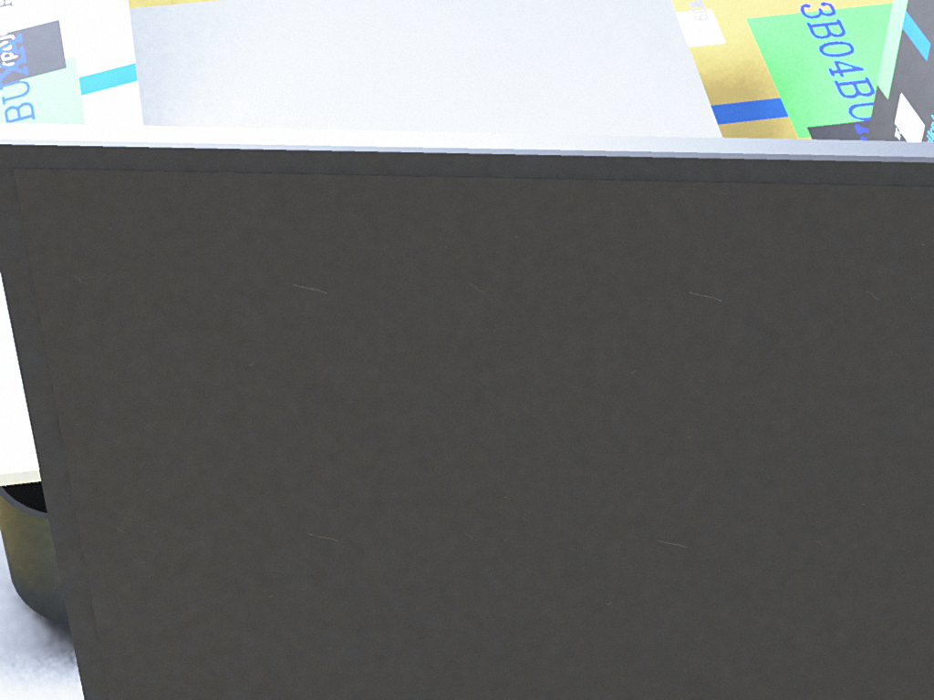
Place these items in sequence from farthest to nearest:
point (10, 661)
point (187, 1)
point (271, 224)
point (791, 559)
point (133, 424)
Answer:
point (187, 1)
point (10, 661)
point (791, 559)
point (133, 424)
point (271, 224)

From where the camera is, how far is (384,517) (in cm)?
67.3

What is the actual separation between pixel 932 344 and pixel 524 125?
417mm

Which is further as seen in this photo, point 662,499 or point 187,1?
point 187,1

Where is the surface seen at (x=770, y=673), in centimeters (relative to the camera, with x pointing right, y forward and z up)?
(10.2, 72.9, -10.8)

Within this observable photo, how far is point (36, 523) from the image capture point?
96.3 centimetres

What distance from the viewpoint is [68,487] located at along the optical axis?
0.665 meters

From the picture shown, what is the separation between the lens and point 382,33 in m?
1.050

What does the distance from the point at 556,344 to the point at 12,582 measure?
1.617ft

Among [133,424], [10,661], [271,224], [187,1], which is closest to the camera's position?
[271,224]

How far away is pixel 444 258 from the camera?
0.592 metres

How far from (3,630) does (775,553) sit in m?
0.459

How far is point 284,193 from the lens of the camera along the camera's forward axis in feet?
1.888

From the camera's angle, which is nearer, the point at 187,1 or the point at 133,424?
the point at 133,424

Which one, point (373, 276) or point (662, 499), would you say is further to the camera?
point (662, 499)

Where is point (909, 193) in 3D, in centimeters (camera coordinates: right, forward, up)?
(11.6, 57.2, 4.1)

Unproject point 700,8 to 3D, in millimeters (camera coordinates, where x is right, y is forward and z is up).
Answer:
(145, 1356, 213)

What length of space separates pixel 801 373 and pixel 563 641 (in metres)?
0.145

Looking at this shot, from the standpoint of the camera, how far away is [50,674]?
0.996 meters

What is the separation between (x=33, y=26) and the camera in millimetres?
863

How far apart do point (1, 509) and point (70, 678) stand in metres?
0.085

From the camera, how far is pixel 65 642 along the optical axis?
39.69 inches

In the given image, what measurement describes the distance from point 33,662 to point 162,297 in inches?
17.37
